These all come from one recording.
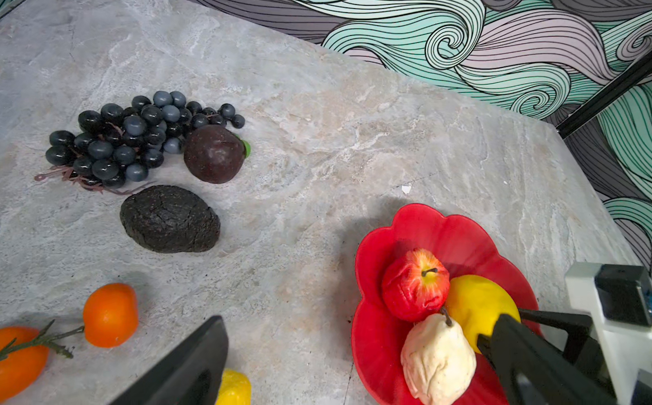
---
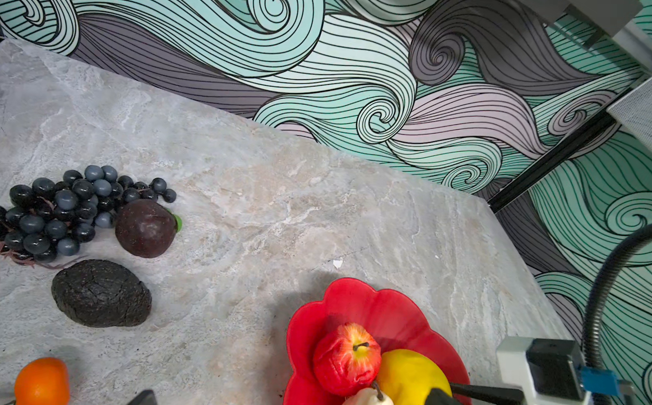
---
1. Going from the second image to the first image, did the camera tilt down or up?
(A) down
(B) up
(A) down
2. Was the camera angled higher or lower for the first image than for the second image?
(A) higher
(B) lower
(B) lower
